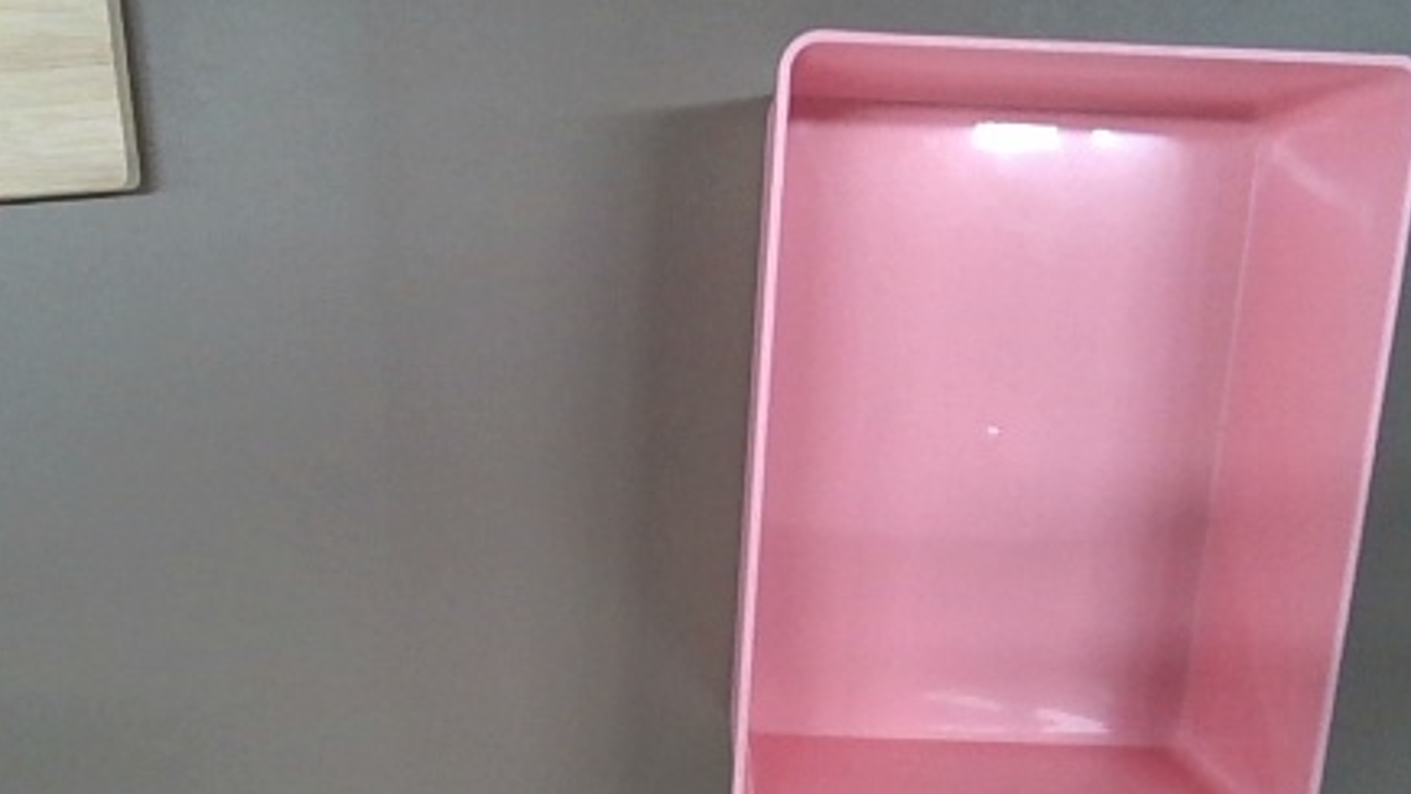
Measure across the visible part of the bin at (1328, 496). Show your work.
True size: about 25.1 cm
Opposite edges: (752, 433), (1369, 469)
Size in the image = sqrt((1369 - 752)^2 + (469 - 433)^2) = 618 px
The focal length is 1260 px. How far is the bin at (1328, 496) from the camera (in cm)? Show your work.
Distance = focal length * true size / size in the image = 1260 * 25.1 / 618 = 51.2 cm
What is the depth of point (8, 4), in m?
0.539
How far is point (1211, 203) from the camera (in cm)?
56.4
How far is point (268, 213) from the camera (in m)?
0.568
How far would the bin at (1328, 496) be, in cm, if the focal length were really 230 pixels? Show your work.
Distance = focal length * true size / size in the image = 230 * 25.1 / 618 = 9.3 cm
